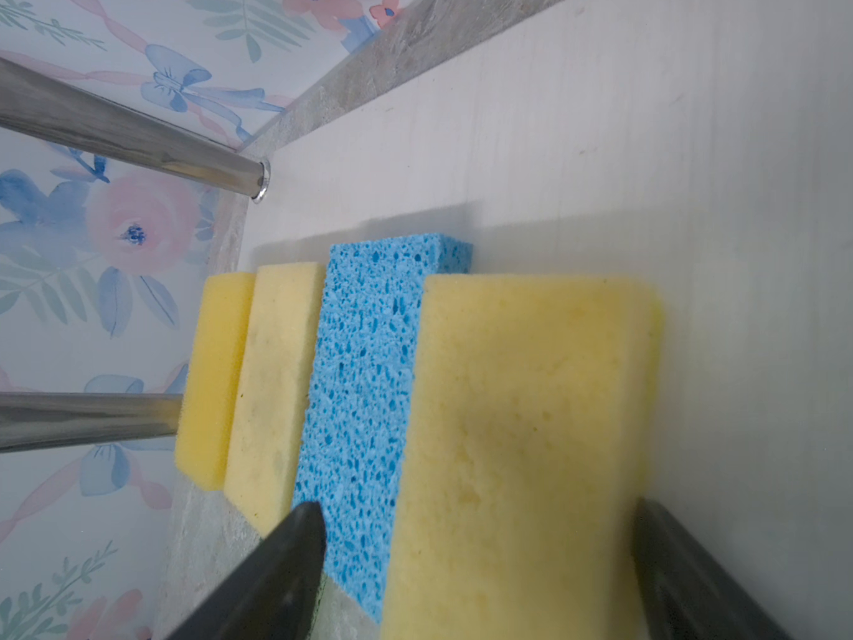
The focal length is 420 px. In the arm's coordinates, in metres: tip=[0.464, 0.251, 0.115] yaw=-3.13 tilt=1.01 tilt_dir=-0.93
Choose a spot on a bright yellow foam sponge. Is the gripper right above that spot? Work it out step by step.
Bright yellow foam sponge: at (208, 404)
Going straight down, the gripper lands at: (504, 517)
Offset right in the image ~ -0.211 m
Offset up in the image ~ 0.029 m
Image right, in the arm's axes = (cos(yaw), sin(yaw)) = (cos(-3.13), sin(-3.13)) = (-1.000, -0.012)
Image up, in the arm's axes = (-sin(yaw), cos(yaw)) = (0.012, -1.000)
Move = offset right * image right + offset up * image up = -0.211 * (-1.000, -0.012) + 0.029 * (0.012, -1.000) = (0.211, -0.026) m
Goal = tip + move = (0.464, 0.251) + (0.211, -0.026) = (0.675, 0.225) m
Distance to move = sqrt(0.211**2 + (-0.026)**2) = 0.213 m
Lined up (within 0.02 m)? 0.213 >= 0.02, so no
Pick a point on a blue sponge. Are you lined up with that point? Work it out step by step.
Blue sponge: at (357, 417)
Going straight down, the gripper lands at: (504, 517)
Offset right in the image ~ -0.073 m
Offset up in the image ~ 0.023 m
Image right, in the arm's axes = (cos(yaw), sin(yaw)) = (cos(-3.13), sin(-3.13)) = (-1.000, -0.012)
Image up, in the arm's axes = (-sin(yaw), cos(yaw)) = (0.012, -1.000)
Move = offset right * image right + offset up * image up = -0.073 * (-1.000, -0.012) + 0.023 * (0.012, -1.000) = (0.073, -0.022) m
Goal = tip + move = (0.464, 0.251) + (0.073, -0.022) = (0.537, 0.229) m
Distance to move = sqrt(0.073**2 + (-0.022)**2) = 0.076 m
Lined up (within 0.02 m)? 0.076 >= 0.02, so no
